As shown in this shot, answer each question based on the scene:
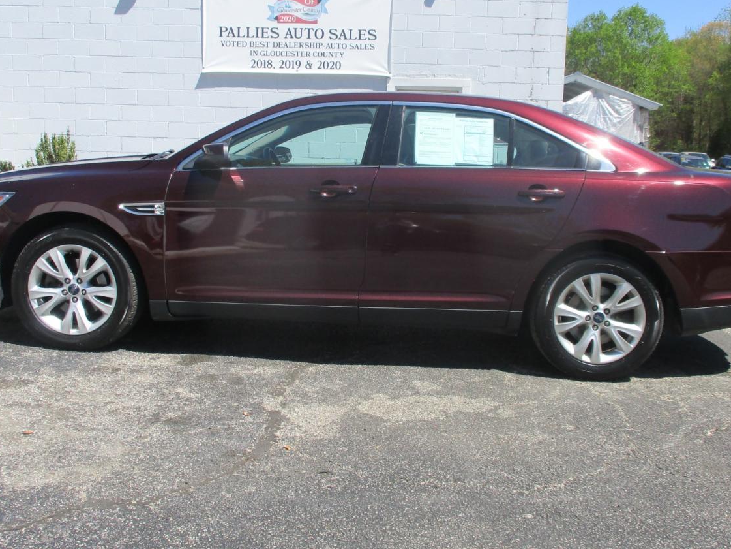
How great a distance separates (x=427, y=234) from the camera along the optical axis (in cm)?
431

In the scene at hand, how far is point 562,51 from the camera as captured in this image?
9.97 metres

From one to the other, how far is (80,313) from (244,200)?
1290 mm

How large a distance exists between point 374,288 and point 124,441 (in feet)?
5.49

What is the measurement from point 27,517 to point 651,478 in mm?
2508

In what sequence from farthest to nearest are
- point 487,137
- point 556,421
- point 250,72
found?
point 250,72, point 487,137, point 556,421

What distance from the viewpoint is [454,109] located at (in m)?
4.46

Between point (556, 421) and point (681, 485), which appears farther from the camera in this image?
point (556, 421)

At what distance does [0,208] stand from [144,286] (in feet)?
3.45

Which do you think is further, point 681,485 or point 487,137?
point 487,137

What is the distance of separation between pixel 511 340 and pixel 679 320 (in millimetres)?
1260

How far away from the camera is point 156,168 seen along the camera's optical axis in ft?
15.1

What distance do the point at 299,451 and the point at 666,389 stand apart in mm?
2258

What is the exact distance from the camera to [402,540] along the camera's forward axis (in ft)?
8.68

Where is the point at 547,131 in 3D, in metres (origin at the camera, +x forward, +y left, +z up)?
(4.35, -1.11, 0.87)

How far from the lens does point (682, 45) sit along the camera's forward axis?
71.4 m

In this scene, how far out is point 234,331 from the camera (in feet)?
17.4

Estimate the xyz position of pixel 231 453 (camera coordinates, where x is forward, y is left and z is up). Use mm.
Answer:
(3318, 603, -802)

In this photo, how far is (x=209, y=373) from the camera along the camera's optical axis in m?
4.37

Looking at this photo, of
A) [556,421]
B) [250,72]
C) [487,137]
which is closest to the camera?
[556,421]

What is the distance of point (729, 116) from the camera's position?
176ft

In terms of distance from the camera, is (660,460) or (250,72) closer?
(660,460)

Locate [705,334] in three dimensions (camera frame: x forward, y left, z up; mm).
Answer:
(5490, -2607, -459)
